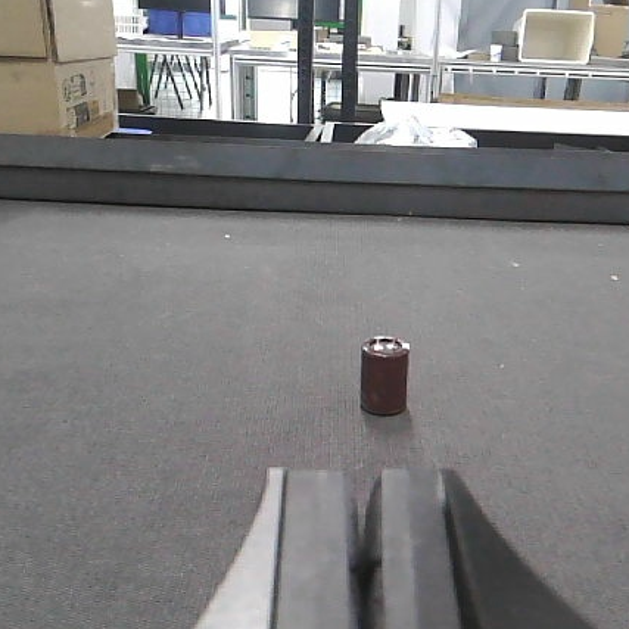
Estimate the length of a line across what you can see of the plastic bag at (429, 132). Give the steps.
Real span ≈ 22.0 cm
Opposite edges: (369, 129), (468, 134)
Span in the image = √((468 − 369)² + (134 − 129)²) = 99 px
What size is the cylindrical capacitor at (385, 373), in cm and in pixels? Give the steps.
Real span ≈ 4.8 cm
Opposite edges: (385, 338), (385, 414)
Span in the image = 414 − 338 = 76 px
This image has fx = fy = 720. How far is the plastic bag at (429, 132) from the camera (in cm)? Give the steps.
Distance = focal length × real span / span in the image = 720 × 22.0 / 99 = 160.0 cm
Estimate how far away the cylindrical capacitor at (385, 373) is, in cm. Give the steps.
Distance = focal length × real span / span in the image = 720 × 4.8 / 76 = 45.5 cm
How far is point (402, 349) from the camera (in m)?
0.441
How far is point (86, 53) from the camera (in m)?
0.951
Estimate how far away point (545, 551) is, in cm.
34.4
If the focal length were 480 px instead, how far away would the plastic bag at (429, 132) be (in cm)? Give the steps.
Distance = focal length × real span / span in the image = 480 × 22.0 / 99 = 106.7 cm
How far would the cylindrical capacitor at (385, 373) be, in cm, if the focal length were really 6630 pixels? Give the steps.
Distance = focal length × real span / span in the image = 6630 × 4.8 / 76 = 418.7 cm
